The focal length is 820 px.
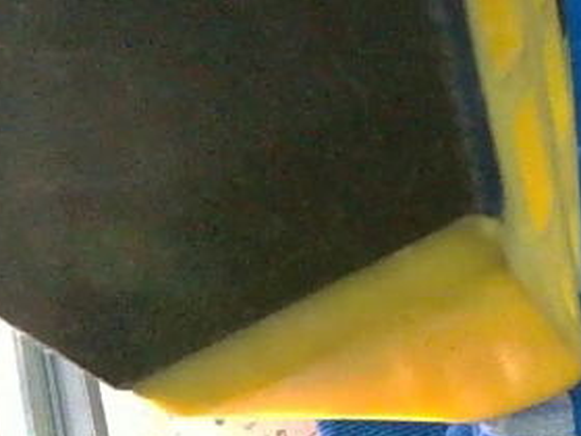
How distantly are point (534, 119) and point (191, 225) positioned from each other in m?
0.03

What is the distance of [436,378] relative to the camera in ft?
0.21

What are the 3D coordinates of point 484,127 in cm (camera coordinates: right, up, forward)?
(1.1, 0.5, 4.7)

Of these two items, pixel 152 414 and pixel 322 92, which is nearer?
pixel 322 92

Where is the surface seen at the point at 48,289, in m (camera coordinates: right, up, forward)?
(-0.018, -0.005, 0.064)

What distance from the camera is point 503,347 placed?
0.06 m

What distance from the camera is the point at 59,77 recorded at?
2.10 inches

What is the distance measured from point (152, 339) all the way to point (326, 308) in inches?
0.60

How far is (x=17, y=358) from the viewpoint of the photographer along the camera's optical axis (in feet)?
0.93

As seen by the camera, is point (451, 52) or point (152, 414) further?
point (152, 414)

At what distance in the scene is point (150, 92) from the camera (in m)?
0.05

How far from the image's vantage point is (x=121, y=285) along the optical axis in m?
0.06

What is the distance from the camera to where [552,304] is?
6.3 cm

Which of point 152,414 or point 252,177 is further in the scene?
point 152,414

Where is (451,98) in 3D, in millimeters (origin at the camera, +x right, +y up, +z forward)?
(9, 7, 45)

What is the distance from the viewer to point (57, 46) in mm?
52

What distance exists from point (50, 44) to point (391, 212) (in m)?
0.02

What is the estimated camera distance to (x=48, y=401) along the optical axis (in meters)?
0.27
